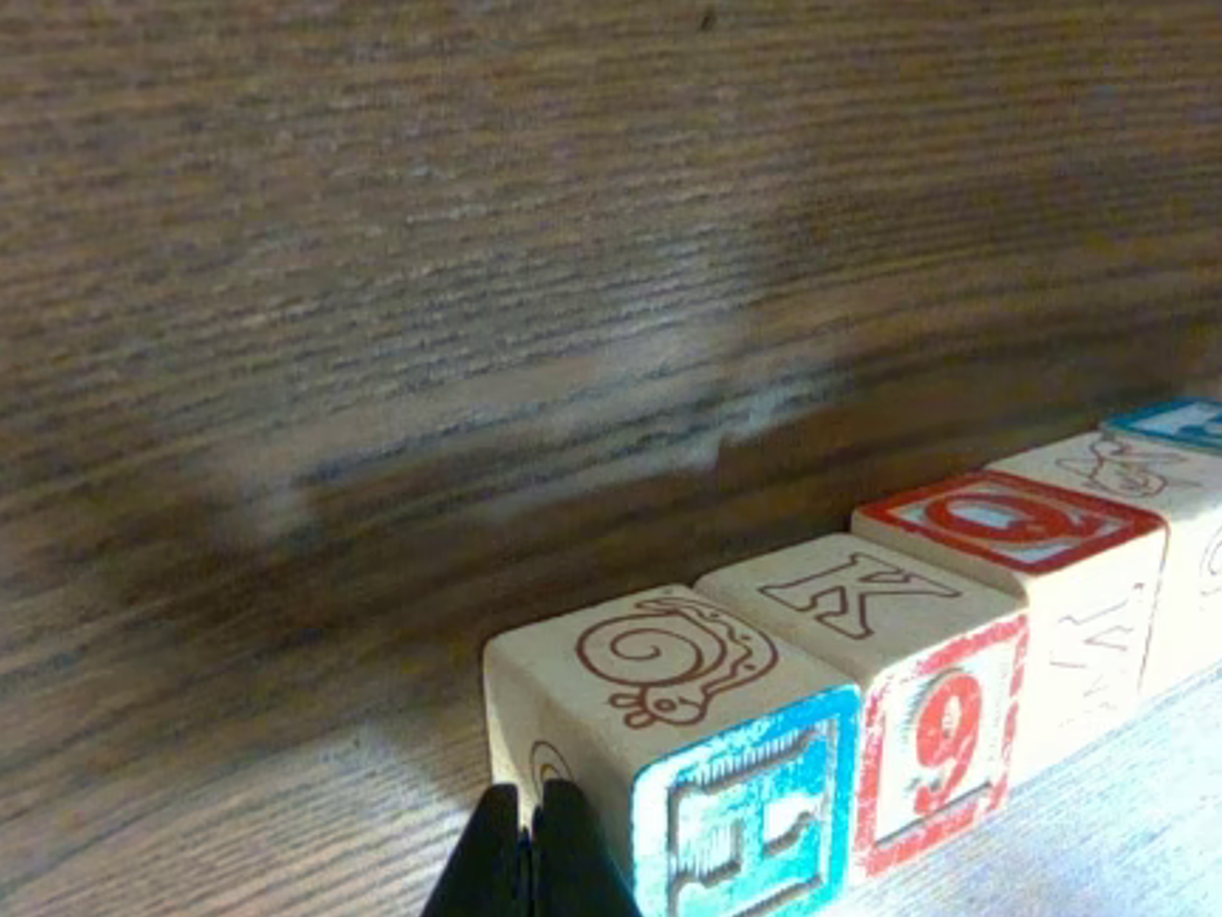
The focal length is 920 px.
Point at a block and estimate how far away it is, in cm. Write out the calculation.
Pixel: (912, 629)
Edges: (826, 539), (983, 814)
Size in pixels = √((983 - 826)² + (814 - 539)²) = 317 px
Real size ≈ 4.1 cm
Distance = focal length · real size / size in pixels = 920 · 4.1 / 317 = 11.9 cm
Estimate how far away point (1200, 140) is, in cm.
15.5
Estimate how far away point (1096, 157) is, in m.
0.143
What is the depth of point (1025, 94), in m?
0.131
